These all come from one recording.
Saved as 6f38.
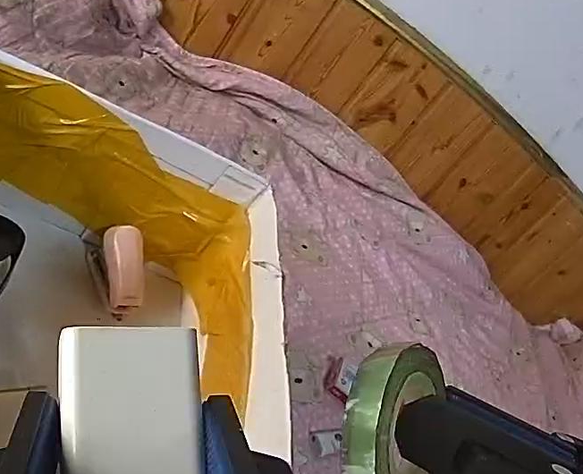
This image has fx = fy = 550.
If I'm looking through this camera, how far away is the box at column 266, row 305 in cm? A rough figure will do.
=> Around 30 centimetres.
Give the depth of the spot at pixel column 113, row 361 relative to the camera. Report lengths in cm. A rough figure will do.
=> Around 11 centimetres.
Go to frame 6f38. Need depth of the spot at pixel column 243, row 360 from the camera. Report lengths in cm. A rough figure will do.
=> Around 30 centimetres.
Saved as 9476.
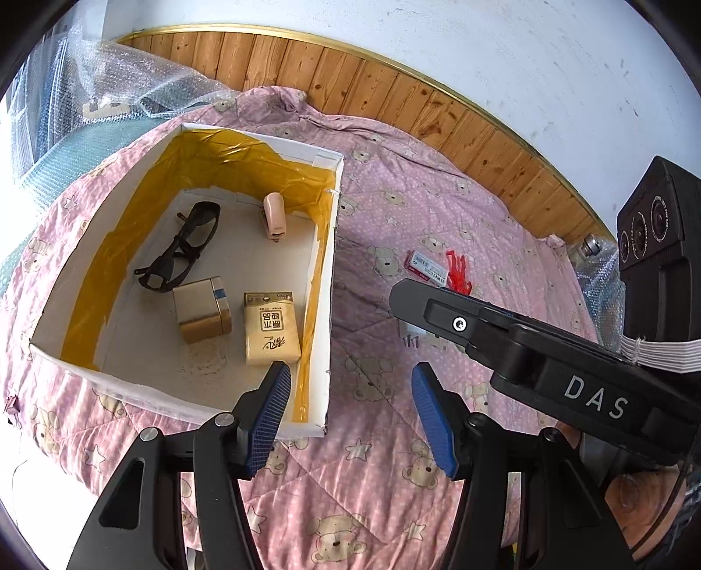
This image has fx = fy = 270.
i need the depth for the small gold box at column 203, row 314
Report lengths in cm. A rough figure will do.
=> Around 22 centimetres.
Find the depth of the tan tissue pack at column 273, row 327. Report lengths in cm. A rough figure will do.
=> Around 26 centimetres.
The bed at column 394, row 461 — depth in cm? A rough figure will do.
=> Around 25 centimetres.
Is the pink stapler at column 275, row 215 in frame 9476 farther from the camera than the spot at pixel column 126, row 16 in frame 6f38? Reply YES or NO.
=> NO.
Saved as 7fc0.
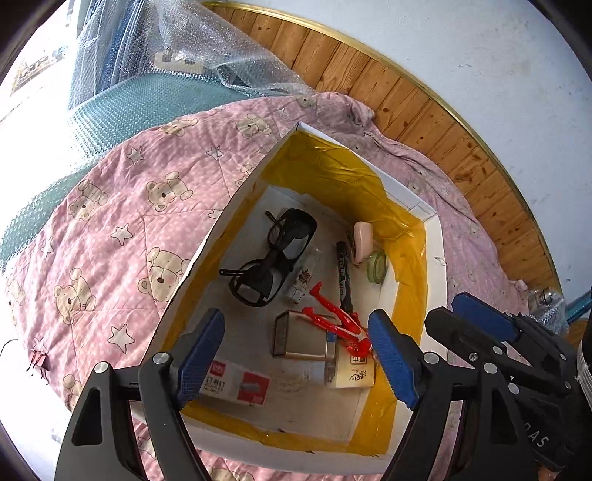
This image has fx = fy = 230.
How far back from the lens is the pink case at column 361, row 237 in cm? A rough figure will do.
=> Around 31 centimetres.
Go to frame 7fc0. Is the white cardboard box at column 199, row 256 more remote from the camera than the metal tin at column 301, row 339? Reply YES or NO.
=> NO.
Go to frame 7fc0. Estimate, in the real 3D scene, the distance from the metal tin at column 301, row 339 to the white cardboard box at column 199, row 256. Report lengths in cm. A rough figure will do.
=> Around 12 centimetres.
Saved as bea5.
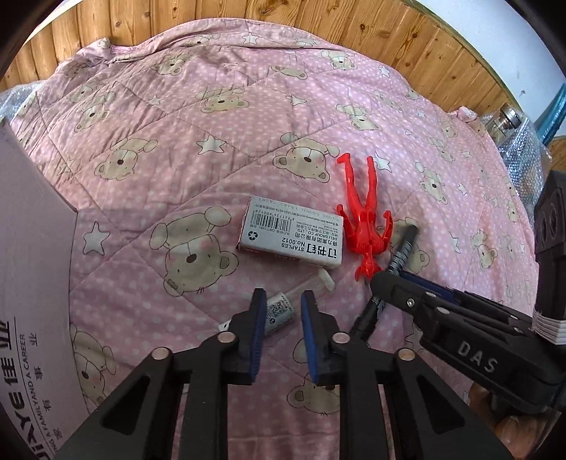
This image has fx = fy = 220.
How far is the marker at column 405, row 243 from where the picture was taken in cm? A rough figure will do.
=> Around 17 centimetres.
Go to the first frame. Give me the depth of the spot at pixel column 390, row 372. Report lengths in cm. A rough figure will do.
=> Around 13 centimetres.
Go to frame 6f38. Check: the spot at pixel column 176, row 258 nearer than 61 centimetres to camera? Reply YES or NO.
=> YES.
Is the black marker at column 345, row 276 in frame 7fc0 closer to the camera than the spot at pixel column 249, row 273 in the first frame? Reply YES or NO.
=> YES.
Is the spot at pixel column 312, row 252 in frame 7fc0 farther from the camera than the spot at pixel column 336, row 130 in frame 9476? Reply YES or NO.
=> NO.
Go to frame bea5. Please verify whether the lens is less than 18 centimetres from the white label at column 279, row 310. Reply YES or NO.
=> YES.
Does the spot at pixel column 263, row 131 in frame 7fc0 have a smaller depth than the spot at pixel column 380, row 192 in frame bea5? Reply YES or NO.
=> NO.
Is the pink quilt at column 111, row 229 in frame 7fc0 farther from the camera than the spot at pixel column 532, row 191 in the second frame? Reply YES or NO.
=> NO.
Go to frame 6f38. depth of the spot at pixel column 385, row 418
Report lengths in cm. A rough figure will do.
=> Around 13 centimetres.
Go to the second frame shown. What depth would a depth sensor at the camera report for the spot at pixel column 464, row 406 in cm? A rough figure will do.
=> Around 8 centimetres.
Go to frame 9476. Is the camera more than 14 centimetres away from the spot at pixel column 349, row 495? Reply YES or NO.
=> YES.
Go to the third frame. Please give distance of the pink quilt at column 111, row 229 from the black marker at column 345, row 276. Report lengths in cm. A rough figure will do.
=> Around 30 centimetres.
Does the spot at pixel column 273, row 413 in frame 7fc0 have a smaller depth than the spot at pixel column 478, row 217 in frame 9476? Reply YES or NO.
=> YES.
